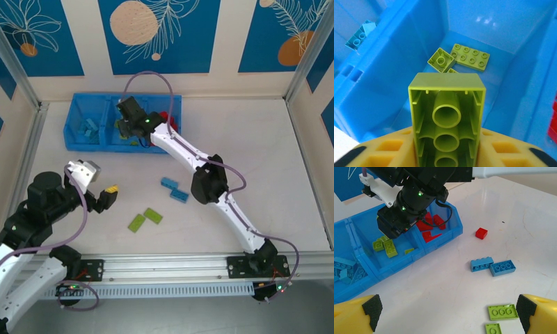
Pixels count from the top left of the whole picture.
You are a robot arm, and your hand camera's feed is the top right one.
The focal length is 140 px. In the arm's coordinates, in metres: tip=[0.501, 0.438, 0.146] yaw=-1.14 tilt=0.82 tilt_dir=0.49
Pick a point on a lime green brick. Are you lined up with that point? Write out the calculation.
Lime green brick: at (446, 105)
Going straight down, the gripper lands at: (446, 132)
Gap right in the image ≈ 0.002 m
Gap up in the image ≈ 0.011 m
Image right, in the arm's axes = (cos(yaw), sin(yaw)) = (cos(-1.14), sin(-1.14)) = (0.418, -0.909)
Image up, in the arm's axes = (-sin(yaw), cos(yaw)) = (0.909, 0.418)
Move = gap right * image right + gap up * image up = 0.002 * (0.418, -0.909) + 0.011 * (0.909, 0.418) = (0.011, 0.003) m
New position = tip + move = (0.501, 0.438) + (0.011, 0.003) = (0.512, 0.441) m
Distance to move = sqrt(0.011^2 + 0.003^2) = 0.011 m
Lined up (within 0.02 m)? 0.011 < 0.02, so yes
